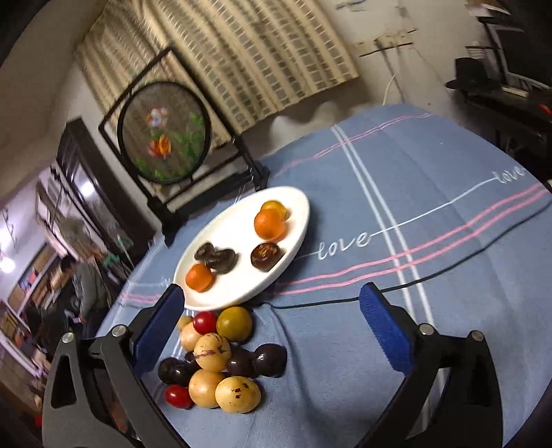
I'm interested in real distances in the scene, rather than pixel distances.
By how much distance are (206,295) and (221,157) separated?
103.8cm

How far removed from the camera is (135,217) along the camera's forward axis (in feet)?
4.847

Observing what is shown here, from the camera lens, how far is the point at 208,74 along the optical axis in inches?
31.06

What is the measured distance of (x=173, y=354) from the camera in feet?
0.782

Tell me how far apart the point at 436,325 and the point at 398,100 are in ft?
3.719

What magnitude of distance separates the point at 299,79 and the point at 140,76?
0.729 m

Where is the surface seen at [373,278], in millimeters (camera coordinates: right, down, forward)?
(93, 50, 178)

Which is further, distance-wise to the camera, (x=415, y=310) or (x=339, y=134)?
(x=339, y=134)

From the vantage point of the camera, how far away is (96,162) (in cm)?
118.4

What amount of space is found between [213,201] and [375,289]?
538mm

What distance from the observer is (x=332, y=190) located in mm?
322

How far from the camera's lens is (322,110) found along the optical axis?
0.952m

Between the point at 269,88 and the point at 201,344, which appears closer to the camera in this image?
the point at 201,344

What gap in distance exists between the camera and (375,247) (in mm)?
201

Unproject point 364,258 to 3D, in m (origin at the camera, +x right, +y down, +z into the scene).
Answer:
(0.093, 0.034, 0.201)

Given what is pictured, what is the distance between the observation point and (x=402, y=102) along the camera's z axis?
811 mm

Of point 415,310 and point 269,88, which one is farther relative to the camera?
point 269,88

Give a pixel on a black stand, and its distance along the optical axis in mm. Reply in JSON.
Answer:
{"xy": [166, 134], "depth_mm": 470}

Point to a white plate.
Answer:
[296, 238]
